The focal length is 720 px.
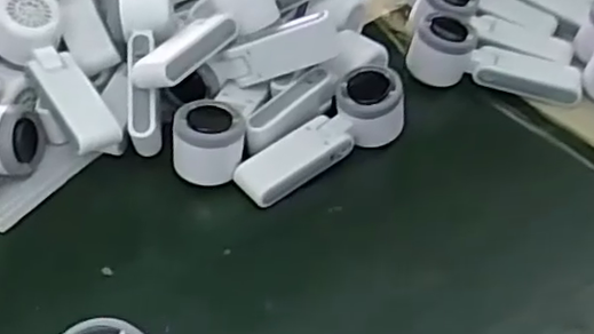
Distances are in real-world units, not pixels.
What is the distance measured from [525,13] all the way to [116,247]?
47.7 cm

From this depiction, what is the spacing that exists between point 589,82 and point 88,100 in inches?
18.30

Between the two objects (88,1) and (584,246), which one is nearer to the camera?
(584,246)

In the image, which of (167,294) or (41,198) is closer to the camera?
(167,294)

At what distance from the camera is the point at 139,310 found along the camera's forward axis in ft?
1.732

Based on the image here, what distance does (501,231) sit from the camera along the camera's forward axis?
1.868 ft

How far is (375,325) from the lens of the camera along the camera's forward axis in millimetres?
509

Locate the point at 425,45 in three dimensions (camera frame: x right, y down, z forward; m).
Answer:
(0.124, -0.118, 0.700)

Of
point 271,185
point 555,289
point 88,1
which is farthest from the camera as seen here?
point 88,1

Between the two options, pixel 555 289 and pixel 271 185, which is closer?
pixel 555 289

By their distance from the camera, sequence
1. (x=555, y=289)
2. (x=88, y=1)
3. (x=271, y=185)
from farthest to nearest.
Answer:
1. (x=88, y=1)
2. (x=271, y=185)
3. (x=555, y=289)

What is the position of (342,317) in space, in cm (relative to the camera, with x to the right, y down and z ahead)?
(3.3, 10.8, 51.7)

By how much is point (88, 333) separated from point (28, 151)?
28.0 cm

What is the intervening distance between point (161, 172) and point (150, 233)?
0.065 metres

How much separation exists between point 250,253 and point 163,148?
0.131 metres

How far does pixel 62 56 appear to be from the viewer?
0.636m

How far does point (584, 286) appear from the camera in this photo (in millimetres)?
531

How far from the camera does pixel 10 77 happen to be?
0.637m

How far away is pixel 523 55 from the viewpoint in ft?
2.333

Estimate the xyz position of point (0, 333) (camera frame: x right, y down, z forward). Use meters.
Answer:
(-0.209, 0.118, 0.510)

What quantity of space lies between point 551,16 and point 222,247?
1.406 feet

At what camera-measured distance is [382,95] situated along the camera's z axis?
0.620 meters

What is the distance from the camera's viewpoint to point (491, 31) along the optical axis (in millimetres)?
732
